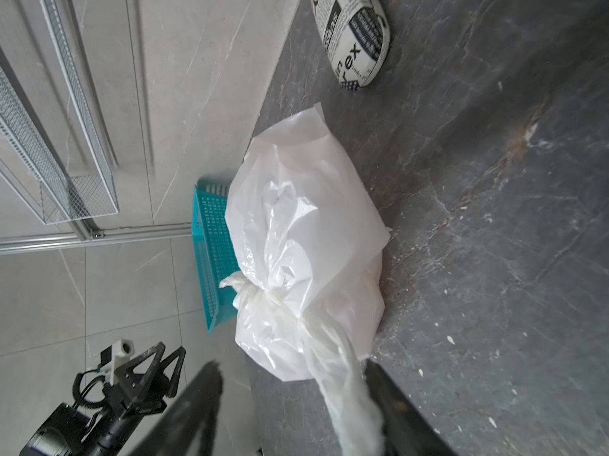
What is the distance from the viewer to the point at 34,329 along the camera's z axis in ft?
2.22

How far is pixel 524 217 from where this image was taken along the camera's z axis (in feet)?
0.57

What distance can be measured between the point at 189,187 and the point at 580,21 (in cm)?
77.5

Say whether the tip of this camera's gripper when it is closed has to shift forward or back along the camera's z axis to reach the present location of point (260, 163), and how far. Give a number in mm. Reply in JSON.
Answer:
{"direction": "forward", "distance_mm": 103}

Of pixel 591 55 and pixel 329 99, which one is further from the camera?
pixel 329 99

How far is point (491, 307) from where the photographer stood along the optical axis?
0.20 m

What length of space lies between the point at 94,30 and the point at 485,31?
0.48 meters

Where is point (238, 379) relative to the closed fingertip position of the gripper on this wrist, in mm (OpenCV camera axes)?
(-224, 429, 763)

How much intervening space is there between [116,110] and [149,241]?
0.54 m

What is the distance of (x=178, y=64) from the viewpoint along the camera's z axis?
16.91 inches

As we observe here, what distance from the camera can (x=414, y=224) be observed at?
0.24 m

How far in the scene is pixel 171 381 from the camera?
466mm

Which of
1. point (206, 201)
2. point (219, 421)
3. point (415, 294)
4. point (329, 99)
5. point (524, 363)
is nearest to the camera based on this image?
point (524, 363)

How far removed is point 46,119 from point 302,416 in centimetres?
69.1

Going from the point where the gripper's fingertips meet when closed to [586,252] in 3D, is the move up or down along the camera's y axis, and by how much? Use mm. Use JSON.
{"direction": "up", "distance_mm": 38}

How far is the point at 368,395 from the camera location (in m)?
0.09

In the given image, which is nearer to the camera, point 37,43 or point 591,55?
point 591,55

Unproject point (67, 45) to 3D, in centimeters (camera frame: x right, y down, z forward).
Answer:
(-33.8, -24.4, 35.2)

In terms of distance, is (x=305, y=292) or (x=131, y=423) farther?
(x=131, y=423)

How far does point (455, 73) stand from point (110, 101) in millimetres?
541

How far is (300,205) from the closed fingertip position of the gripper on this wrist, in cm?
9.9

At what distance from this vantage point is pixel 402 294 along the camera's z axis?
263 mm

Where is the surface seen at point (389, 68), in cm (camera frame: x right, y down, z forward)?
(8.2, -14.6, 25.3)

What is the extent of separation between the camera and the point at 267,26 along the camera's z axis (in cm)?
41.1

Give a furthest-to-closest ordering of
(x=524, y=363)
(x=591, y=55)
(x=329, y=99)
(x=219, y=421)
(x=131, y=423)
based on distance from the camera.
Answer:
(x=219, y=421), (x=131, y=423), (x=329, y=99), (x=524, y=363), (x=591, y=55)

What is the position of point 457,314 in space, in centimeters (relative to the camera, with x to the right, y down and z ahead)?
(12.6, 6.7, 21.7)

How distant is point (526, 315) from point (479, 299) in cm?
2.9
